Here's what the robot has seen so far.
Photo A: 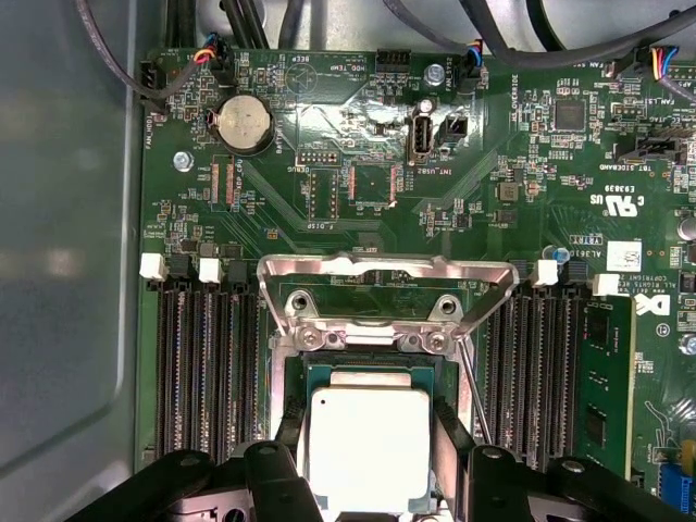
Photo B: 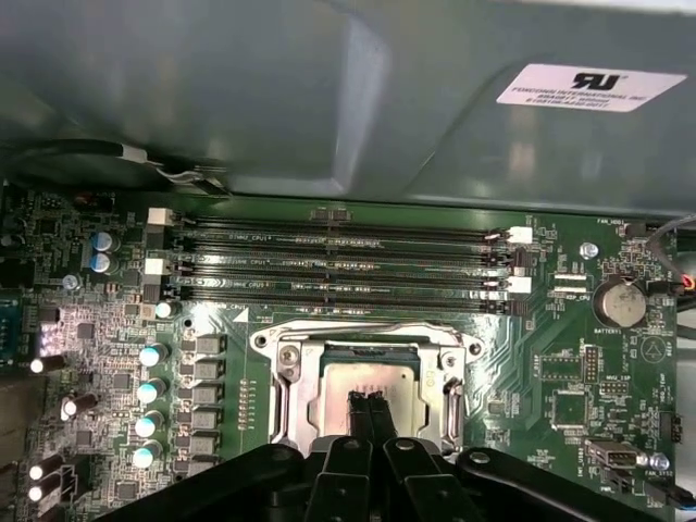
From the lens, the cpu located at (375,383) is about 18.3 cm away.
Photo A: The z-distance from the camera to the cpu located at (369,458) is 15.3 cm.
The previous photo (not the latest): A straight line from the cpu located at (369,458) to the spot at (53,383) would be 10.3 cm long.
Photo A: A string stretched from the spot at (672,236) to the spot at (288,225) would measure 14.7 cm.
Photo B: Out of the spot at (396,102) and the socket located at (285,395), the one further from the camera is the socket located at (285,395).
